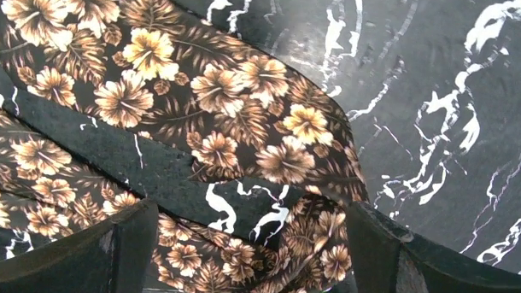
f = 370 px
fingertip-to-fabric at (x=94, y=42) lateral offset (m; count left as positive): 0.082
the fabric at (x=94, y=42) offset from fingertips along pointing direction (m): 0.091
